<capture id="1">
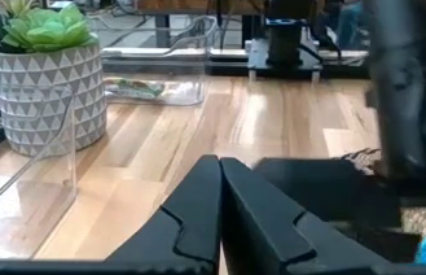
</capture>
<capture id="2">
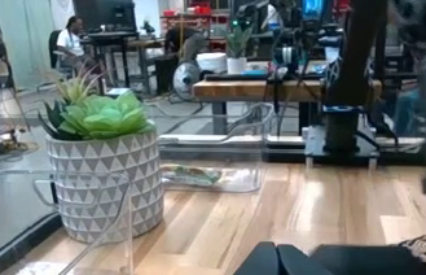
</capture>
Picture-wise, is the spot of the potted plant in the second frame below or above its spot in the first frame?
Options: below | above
below
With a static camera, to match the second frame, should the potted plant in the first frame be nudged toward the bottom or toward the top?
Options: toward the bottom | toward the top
toward the bottom
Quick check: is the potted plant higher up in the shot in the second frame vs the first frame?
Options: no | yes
no
